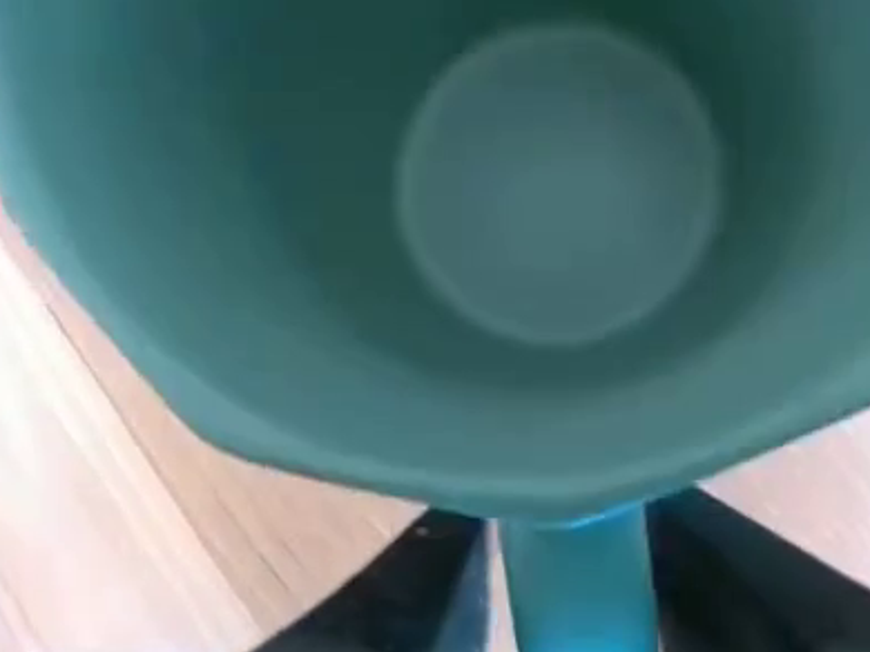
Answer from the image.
What is the vertical displacement of the green mug from the gripper axis in the end effector's frame? (Unit: mm) -> up: 34
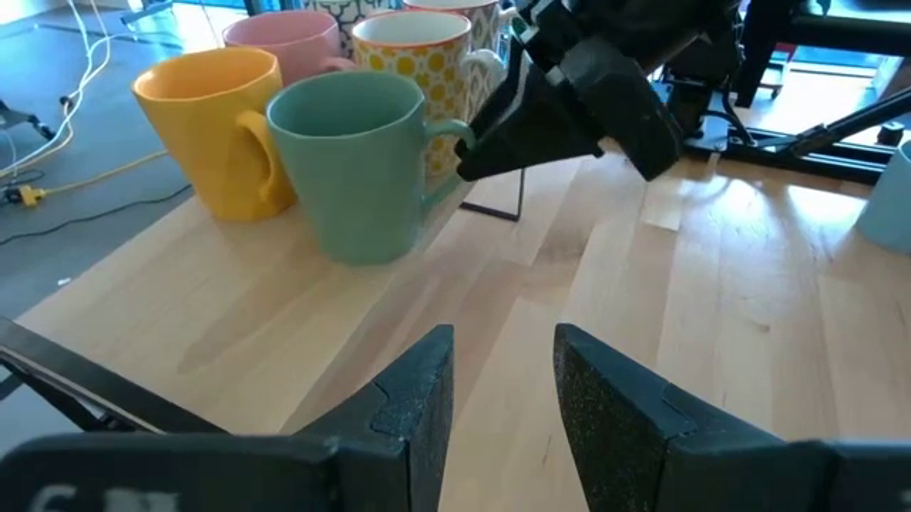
What is the vertical displacement of the green mug seen at (x=339, y=113) from the gripper axis in the end effector's frame? (Unit: mm) -> up: 44
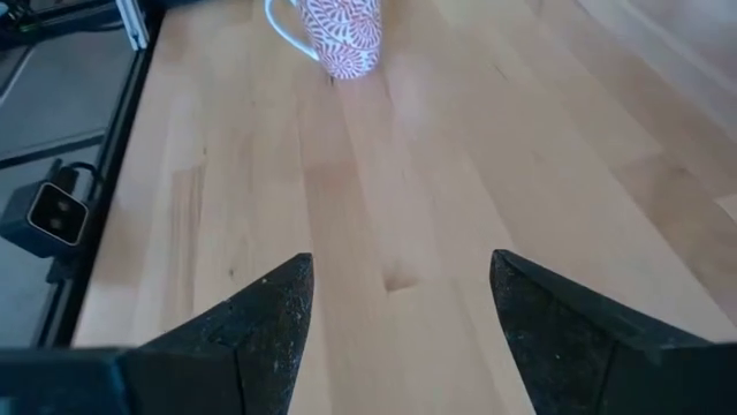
What is the vertical displacement of the patterned mug from the gripper axis in the end effector's frame? (Unit: mm) -> up: 96
